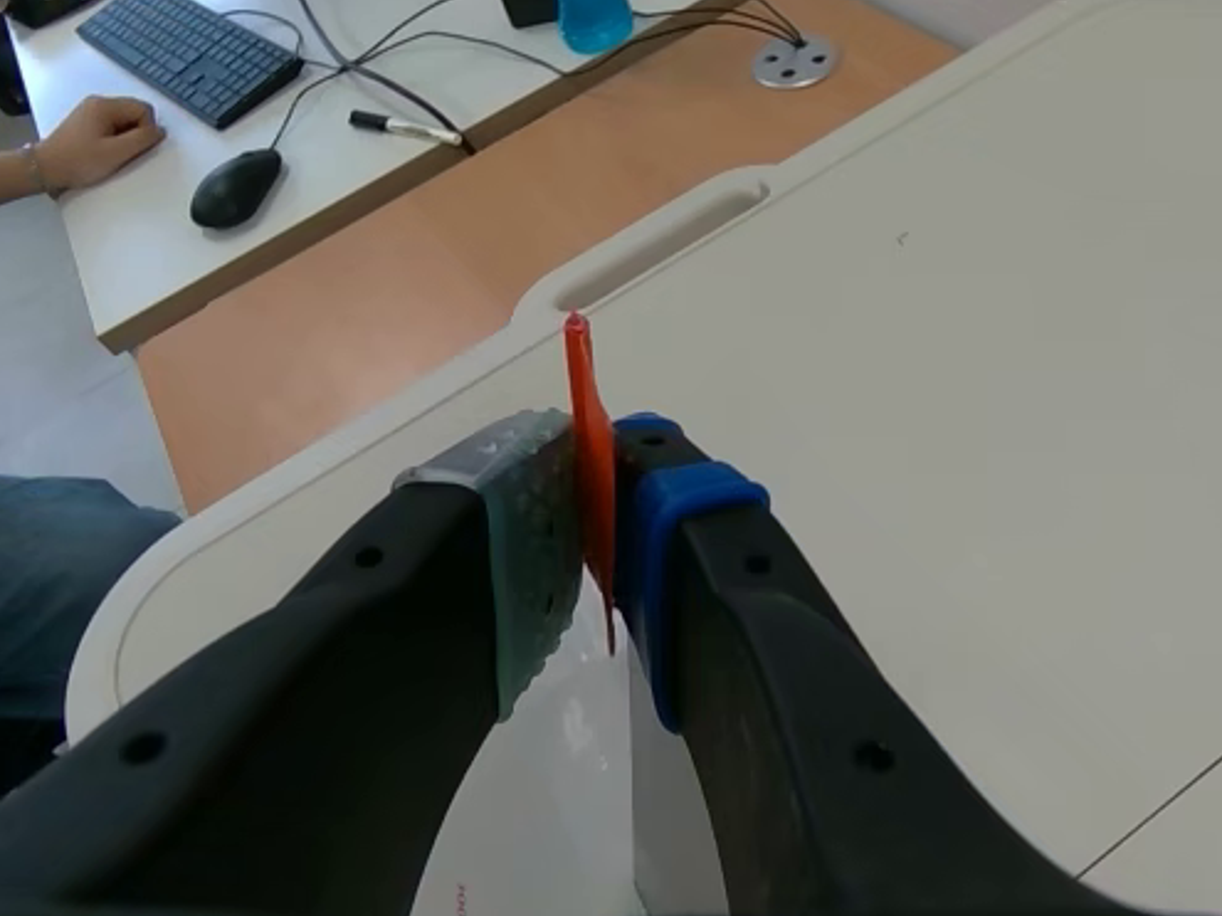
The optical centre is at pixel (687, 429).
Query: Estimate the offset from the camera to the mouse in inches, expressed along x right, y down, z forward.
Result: [-15.6, -8.4, 33.4]
